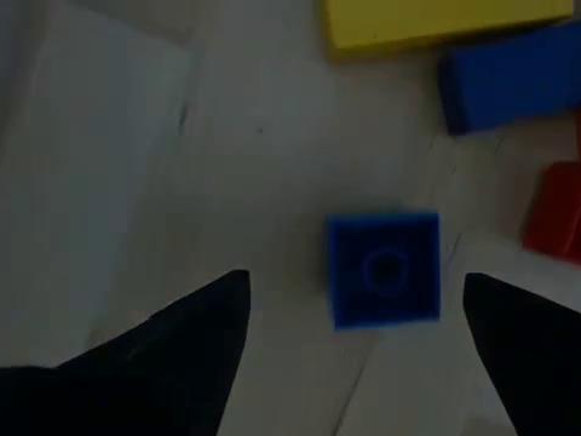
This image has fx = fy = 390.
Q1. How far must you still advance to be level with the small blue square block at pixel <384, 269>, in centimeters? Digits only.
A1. 1.1

